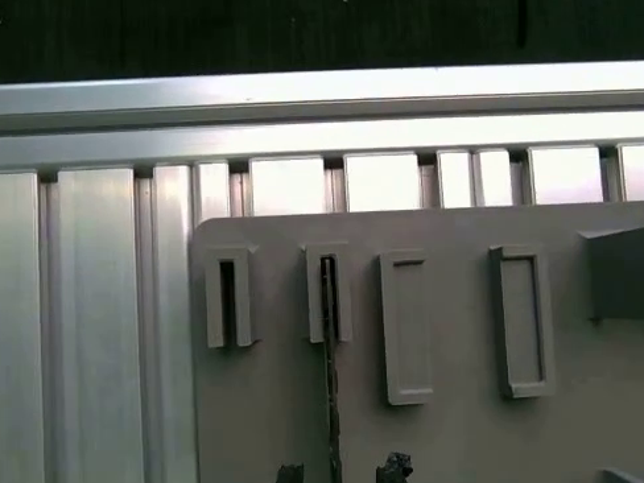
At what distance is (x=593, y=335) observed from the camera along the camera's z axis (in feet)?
0.699

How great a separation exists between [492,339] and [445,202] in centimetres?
6.0

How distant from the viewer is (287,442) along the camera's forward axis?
0.202 m

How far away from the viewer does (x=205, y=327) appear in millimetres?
206

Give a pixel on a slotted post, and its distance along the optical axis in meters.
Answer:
(327, 297), 0.183 meters

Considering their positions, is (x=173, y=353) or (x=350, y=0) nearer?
(x=173, y=353)

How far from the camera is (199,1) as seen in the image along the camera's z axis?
108.5 cm

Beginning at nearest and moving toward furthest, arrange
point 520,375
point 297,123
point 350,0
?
point 520,375
point 297,123
point 350,0

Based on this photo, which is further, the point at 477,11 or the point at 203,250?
the point at 477,11

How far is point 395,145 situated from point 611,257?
9.5 cm

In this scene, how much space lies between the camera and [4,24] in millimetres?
1053

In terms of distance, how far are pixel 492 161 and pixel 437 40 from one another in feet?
3.226

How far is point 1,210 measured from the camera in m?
0.209

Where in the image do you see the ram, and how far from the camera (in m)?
(333, 380), 0.188 m

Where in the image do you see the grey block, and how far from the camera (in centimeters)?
[453, 470], 20.4 centimeters

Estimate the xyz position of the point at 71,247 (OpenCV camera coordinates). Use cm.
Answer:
(-10.2, 0.2, 21.0)

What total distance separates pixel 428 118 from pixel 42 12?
1.114 m

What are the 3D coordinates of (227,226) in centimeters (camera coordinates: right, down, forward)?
(-3.8, -0.6, 20.9)

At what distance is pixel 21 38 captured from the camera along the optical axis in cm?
105.2

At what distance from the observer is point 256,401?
0.203 metres
